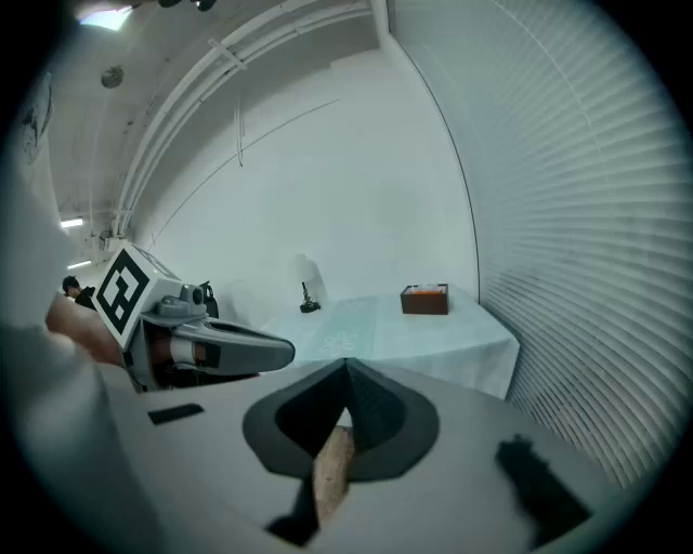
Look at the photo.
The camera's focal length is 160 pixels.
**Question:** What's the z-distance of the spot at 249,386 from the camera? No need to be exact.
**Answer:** 0.06 meters

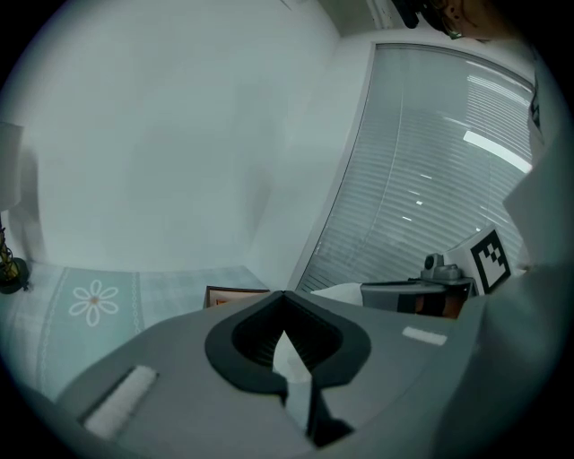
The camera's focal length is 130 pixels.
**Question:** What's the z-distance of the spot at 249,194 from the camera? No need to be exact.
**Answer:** 0.56 meters

